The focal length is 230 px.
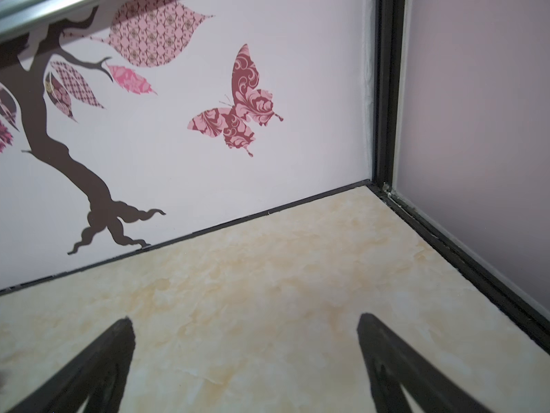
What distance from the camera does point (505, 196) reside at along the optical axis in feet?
1.052

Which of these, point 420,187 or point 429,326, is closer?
point 429,326

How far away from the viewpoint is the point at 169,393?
0.271 metres

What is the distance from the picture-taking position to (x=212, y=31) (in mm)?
363

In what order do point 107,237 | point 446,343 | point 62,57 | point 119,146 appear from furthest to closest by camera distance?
point 107,237
point 119,146
point 62,57
point 446,343

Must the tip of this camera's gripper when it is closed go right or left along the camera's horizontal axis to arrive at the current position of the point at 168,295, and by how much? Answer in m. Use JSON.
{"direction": "left", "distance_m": 0.170}

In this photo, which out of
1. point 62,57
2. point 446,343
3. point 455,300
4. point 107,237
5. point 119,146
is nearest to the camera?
point 446,343

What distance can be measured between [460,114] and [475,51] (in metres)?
0.071

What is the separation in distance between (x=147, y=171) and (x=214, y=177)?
0.140m

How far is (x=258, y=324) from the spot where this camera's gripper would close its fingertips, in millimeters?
245

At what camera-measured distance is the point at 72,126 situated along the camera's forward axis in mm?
381

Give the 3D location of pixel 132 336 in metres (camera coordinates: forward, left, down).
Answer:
(0.090, 0.059, 0.050)

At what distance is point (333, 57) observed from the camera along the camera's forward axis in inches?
16.94

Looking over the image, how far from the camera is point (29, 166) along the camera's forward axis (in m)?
0.394

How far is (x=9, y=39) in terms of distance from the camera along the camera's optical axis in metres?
0.272

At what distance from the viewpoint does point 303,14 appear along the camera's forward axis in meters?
0.383

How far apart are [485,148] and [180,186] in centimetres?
49.6

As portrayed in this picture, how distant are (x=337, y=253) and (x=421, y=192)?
0.206m

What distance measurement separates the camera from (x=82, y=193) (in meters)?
0.445

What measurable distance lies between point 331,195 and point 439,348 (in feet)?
0.952

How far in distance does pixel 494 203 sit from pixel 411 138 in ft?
0.521

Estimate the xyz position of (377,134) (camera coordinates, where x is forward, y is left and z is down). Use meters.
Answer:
(0.500, -0.206, -0.140)

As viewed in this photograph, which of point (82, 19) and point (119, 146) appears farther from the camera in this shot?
point (119, 146)

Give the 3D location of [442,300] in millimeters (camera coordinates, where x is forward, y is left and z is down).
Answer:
(306, -193, 102)

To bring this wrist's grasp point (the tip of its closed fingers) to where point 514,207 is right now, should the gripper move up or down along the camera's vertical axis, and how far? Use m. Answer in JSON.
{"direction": "up", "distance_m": 0.047}

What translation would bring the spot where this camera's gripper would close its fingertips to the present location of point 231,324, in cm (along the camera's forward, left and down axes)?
(22.9, 4.9, 10.7)

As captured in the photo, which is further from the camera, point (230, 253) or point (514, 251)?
point (230, 253)
